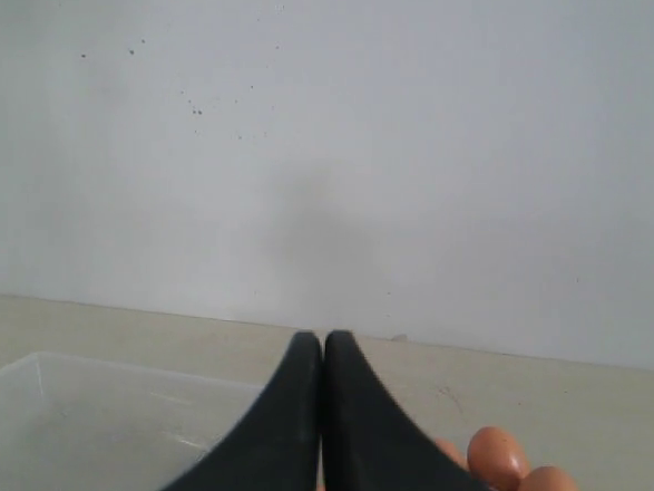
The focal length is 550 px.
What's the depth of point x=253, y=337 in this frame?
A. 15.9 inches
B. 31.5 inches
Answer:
B
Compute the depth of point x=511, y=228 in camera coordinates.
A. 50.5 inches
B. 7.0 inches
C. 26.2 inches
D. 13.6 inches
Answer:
C
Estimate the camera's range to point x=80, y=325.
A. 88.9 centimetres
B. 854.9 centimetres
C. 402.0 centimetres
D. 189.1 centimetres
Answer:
A
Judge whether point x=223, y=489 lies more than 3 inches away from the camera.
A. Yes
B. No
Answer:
B
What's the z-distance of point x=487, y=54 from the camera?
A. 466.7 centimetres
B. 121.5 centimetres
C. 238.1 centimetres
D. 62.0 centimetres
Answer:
D
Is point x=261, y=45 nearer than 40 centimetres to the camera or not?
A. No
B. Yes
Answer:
A
